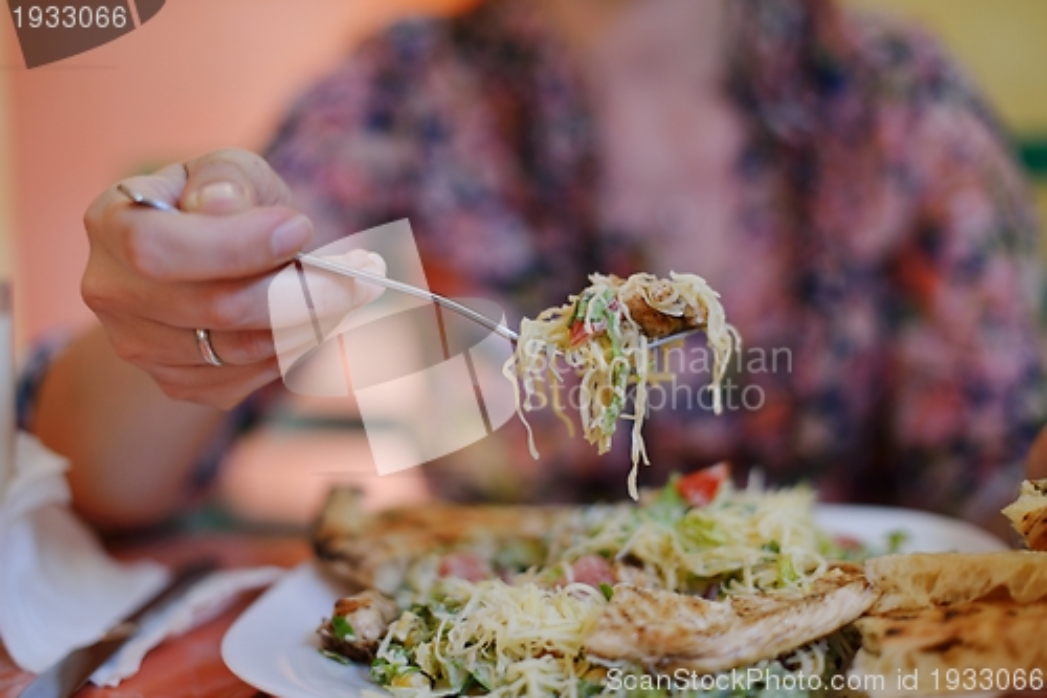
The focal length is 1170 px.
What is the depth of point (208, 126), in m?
0.47
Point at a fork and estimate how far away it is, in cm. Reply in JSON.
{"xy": [386, 279], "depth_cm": 37.9}
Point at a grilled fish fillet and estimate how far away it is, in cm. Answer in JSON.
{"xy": [723, 623], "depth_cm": 36.2}
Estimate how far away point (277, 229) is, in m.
0.37
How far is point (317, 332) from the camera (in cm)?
38.7
